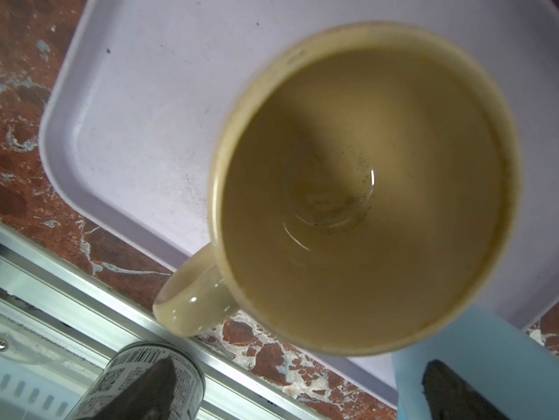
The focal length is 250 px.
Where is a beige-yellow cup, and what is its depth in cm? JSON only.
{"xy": [366, 186], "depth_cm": 13.1}
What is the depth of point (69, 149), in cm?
14.4
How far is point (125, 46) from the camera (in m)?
0.13
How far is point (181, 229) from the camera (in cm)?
16.1
